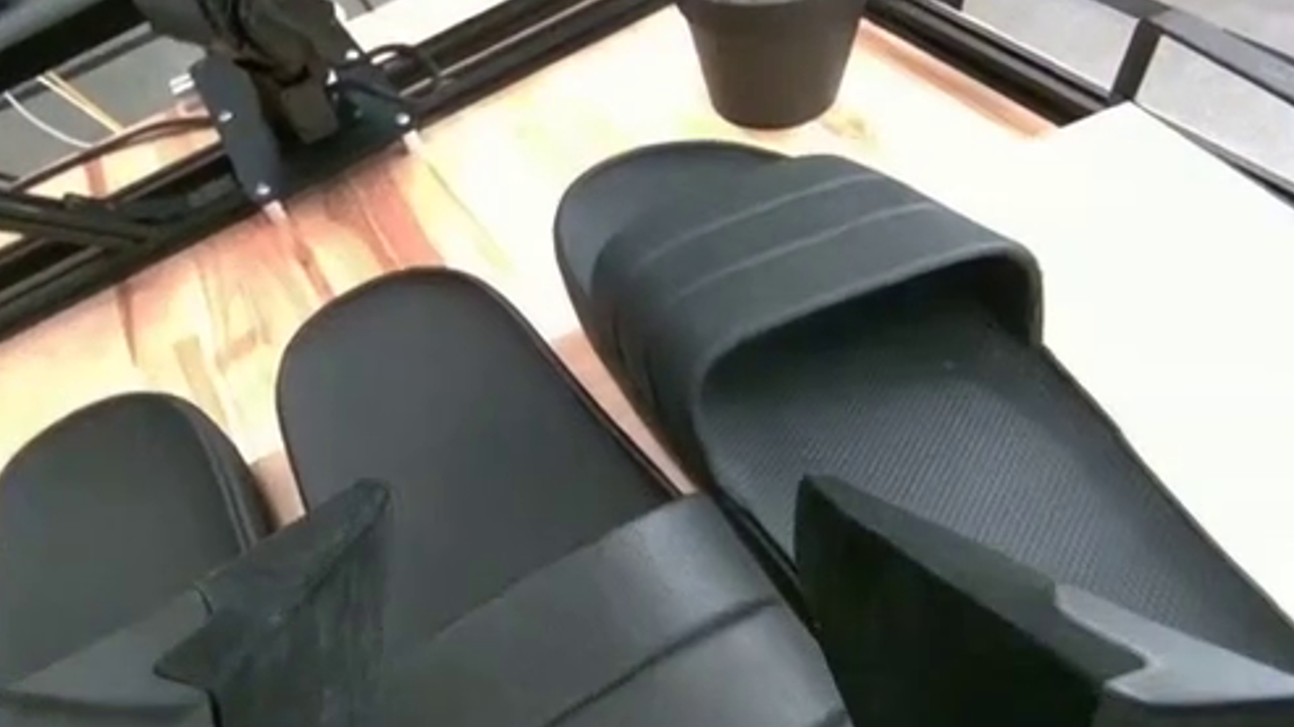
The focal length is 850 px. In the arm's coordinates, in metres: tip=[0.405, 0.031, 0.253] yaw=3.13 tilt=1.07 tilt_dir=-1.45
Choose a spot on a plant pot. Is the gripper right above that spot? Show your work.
Plant pot: at (775, 48)
Going straight down, the gripper lands at: (659, 661)
Gap right in the image: about 0.087 m
Gap up in the image: about 0.389 m
Image right, in the arm's axes = (cos(yaw), sin(yaw)) = (cos(3.13), sin(3.13)) = (-1.000, 0.012)
Image up, in the arm's axes = (-sin(yaw), cos(yaw)) = (-0.012, -1.000)
Move = gap right * image right + gap up * image up = 0.087 * (-1.000, 0.012) + 0.389 * (-0.012, -1.000) = (-0.092, -0.388) m
Target = tip + move = (0.405, 0.031) + (-0.092, -0.388) = (0.313, -0.357) m
Length of the move = sqrt((-0.092)^2 + (-0.388)^2) = 0.399 m
Lined up (within 0.02 m)? 0.399 >= 0.02, so no
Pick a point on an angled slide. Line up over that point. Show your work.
Angled slide: at (733, 261)
Going straight down, the gripper lands at: (659, 661)
Gap right in the image: about 0.027 m
Gap up in the image: about 0.095 m
Image right, in the arm's axes = (cos(yaw), sin(yaw)) = (cos(3.13), sin(3.13)) = (-1.000, 0.012)
Image up, in the arm's axes = (-sin(yaw), cos(yaw)) = (-0.012, -1.000)
Move = gap right * image right + gap up * image up = 0.027 * (-1.000, 0.012) + 0.095 * (-0.012, -1.000) = (-0.028, -0.095) m
Target = tip + move = (0.405, 0.031) + (-0.028, -0.095) = (0.377, -0.064) m
Length of the move = sqrt((-0.028)^2 + (-0.095)^2) = 0.099 m
Lined up before moving (within 0.02 m)? 0.099 >= 0.02, so no
